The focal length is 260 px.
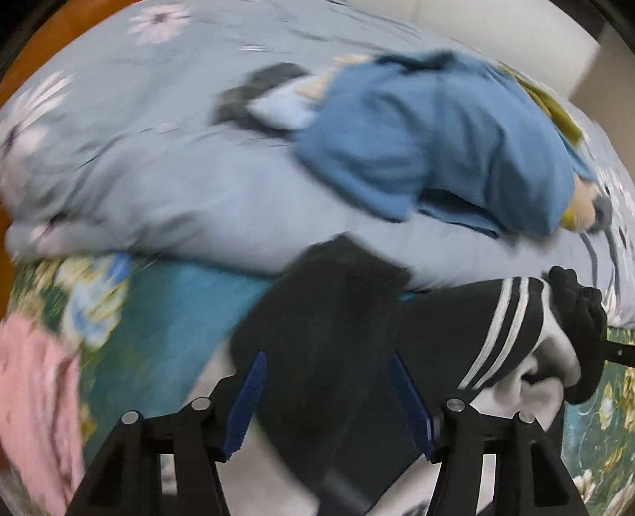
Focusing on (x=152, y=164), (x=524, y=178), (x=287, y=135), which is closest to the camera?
(x=524, y=178)

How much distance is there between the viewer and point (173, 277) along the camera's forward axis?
0.842 ft

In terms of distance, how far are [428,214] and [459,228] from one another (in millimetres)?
34

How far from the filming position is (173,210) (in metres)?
0.210

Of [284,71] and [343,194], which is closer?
[343,194]

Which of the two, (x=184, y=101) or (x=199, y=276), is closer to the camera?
(x=199, y=276)

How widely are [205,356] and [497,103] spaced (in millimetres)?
372

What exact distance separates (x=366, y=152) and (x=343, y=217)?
6.3cm

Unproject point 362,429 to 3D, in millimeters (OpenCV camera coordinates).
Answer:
(38, 145, 180)

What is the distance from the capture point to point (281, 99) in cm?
27.7

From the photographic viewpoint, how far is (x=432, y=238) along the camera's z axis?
0.223 m

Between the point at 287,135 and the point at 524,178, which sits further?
the point at 287,135

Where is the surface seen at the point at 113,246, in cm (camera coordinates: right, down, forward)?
(-25.0, -2.1, 24.0)

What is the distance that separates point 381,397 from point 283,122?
0.300 meters

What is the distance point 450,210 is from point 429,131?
0.270 ft

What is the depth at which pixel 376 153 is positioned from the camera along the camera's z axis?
207 mm

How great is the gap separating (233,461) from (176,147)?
1.045 ft

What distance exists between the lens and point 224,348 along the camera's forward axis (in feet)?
0.713

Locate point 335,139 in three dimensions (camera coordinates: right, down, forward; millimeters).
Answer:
(16, -109, 217)

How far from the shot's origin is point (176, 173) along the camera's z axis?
0.711ft

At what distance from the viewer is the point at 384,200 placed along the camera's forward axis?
222 millimetres

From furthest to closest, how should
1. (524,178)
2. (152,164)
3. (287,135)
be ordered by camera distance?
(287,135) > (152,164) > (524,178)

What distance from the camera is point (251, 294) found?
0.244 m
